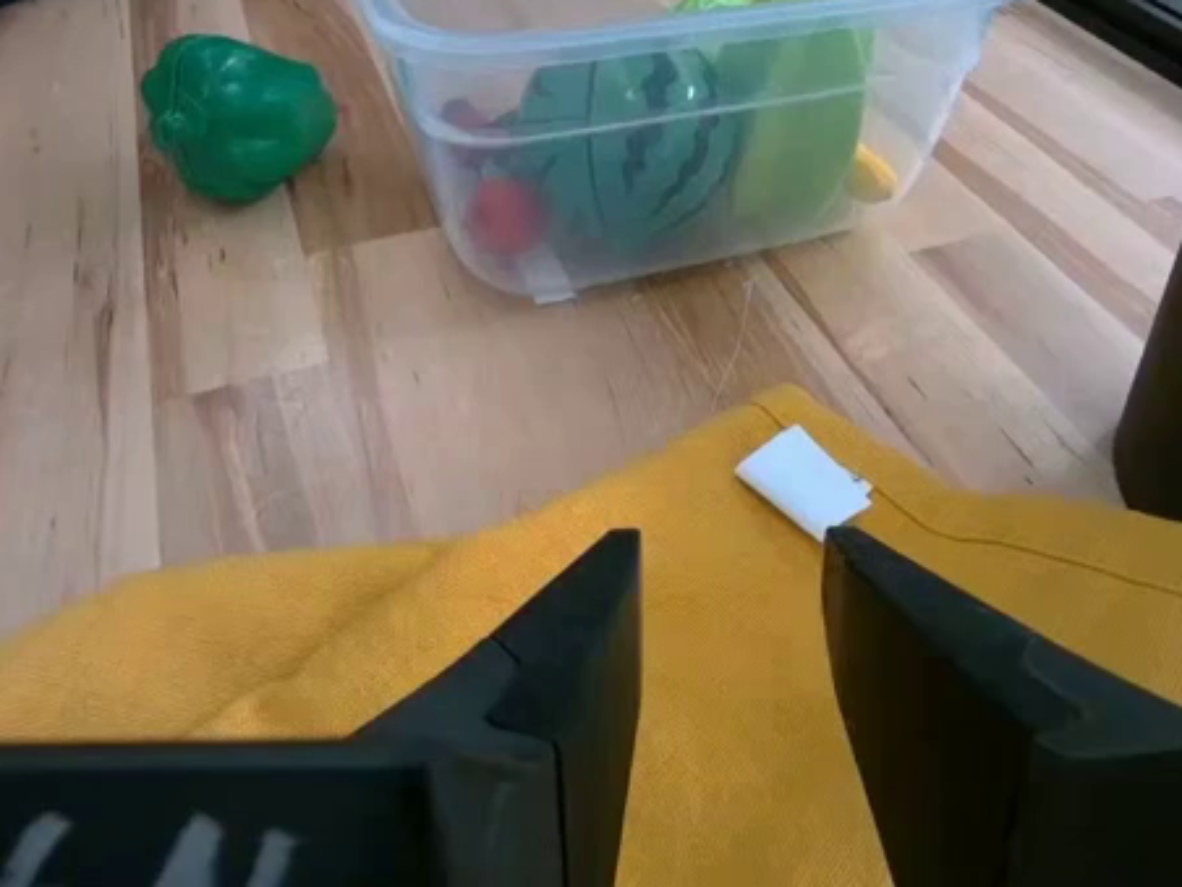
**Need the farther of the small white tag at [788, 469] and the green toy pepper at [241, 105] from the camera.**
green toy pepper

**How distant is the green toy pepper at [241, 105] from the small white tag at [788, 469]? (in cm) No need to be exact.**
19

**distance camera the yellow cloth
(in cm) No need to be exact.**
15

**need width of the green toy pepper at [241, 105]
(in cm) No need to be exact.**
5

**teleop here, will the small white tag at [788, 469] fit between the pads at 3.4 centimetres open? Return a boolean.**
true

